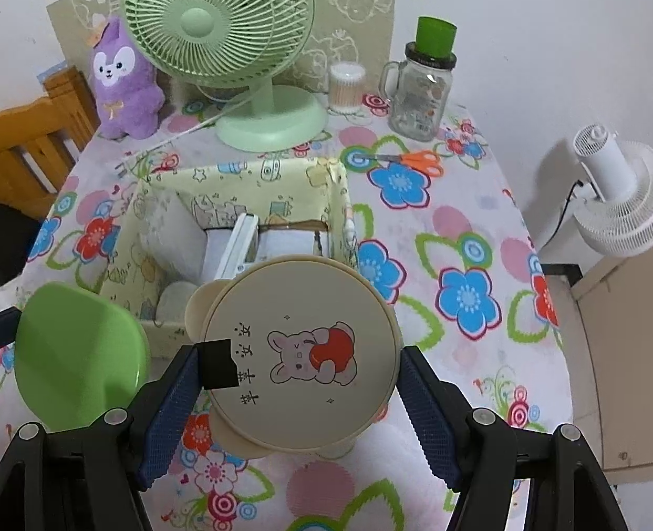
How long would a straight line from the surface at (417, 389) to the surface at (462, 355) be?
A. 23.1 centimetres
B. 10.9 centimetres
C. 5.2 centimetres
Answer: A. 23.1 centimetres
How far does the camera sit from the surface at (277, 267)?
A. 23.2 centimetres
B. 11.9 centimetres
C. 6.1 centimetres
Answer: B. 11.9 centimetres
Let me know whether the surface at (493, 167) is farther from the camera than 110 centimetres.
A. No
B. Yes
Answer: A. No
